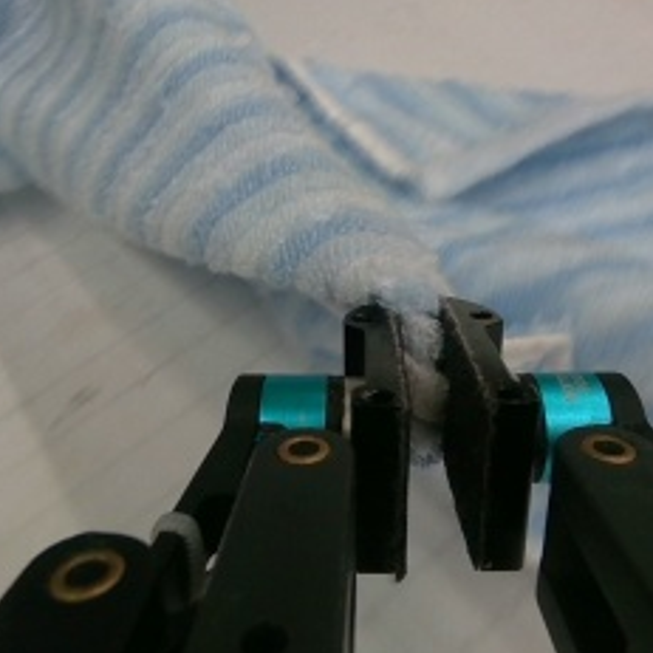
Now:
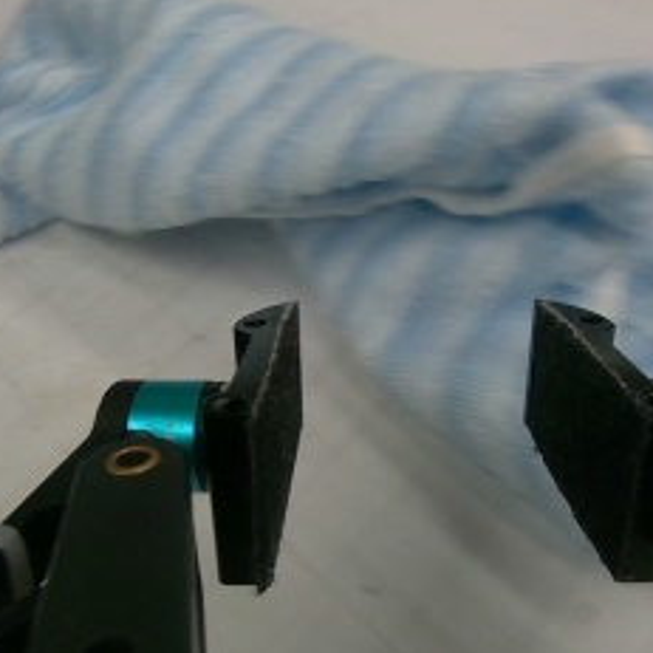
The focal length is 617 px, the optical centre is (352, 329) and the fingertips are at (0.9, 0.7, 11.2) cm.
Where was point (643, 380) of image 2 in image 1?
[502, 373]
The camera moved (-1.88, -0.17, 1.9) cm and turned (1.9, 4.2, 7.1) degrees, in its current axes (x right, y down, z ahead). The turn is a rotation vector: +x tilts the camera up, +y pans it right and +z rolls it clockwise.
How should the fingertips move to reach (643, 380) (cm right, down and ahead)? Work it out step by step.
In image 1: (502, 373)
Lens distortion: small
Corrected for the turn = (502, 373) rotated by (-1.9, -4.2, -7.1) degrees = (461, 377)
Parallax in x = 461 - 643 = -182 px
Pixels from centre = 461 - 352 = 109 px
Depth = (focal length * move right - pixels from centre * move ahead) / parallax = (617 * (-1.88) - 109 * 1.9) / (-182) = (-1159.96 - 207.1) / (-182) = -1367.06 / (-182) = 7.5 cm
Right of the camera = (x - centre x) * depth / focal length = (643 - 352) * 7.5 / 617 = 3.5 cm
Down from the camera = (y - centre y) * depth / focal length = (380 - 329) * 7.5 / 617 = 0.6 cm
From the fingertips = (right, down, depth) - fingertips = (3.5, 0.6, 7.5) - (0.9, 0.7, 11.2) = (2.6, -0.1, -3.7) cm
Would closing now pinch that exact spot? maybe
